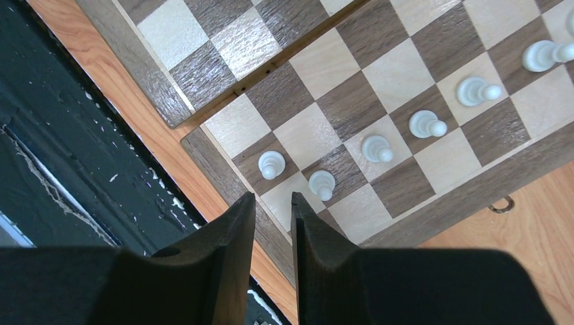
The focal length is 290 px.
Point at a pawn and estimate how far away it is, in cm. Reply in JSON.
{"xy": [547, 53], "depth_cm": 14.7}
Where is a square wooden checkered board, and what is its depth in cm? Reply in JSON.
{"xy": [381, 70], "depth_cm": 16.1}
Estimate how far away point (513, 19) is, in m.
0.152
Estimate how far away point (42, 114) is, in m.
0.204
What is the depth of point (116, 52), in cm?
16.6
